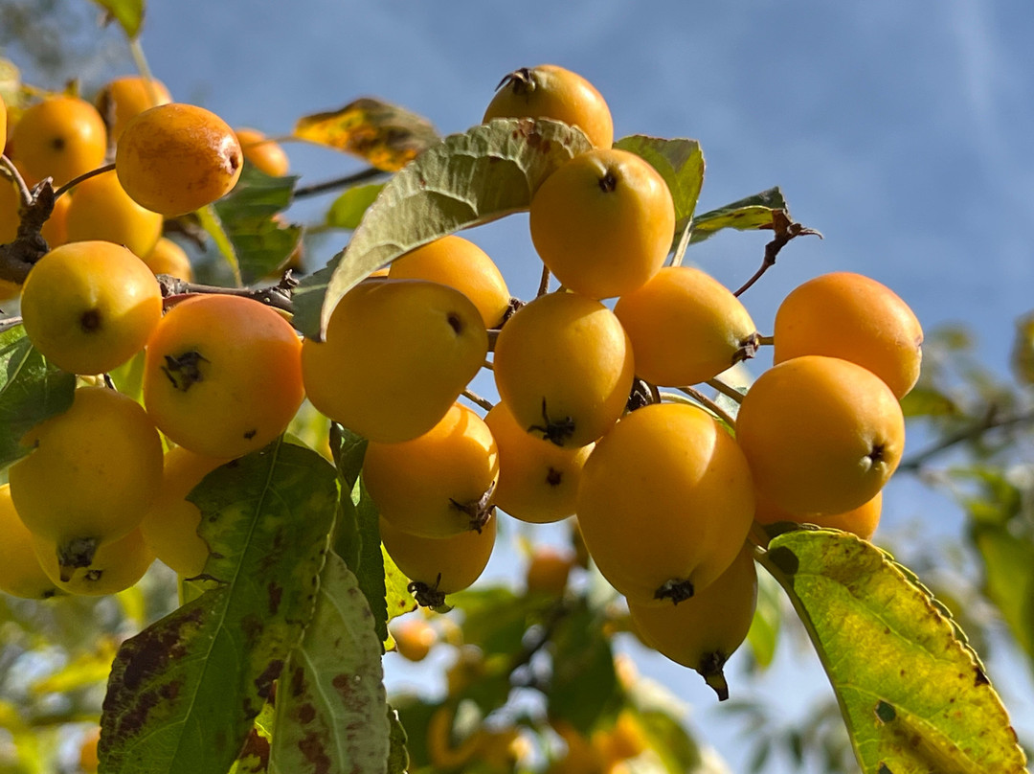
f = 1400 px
What distance is point (135, 468) from the camera at? Use cm. Answer in a sentence. Answer: Its depth is about 18.7cm.
What distance is the orange blushed crabapple at (664, 503) from the camera at? Use cm. Answer in a sentence. Answer: Its depth is about 18.1cm.
What distance is the green leaf at (440, 201) from the camera at? Use cm. Answer in a sentence. Answer: Its depth is about 18.7cm.
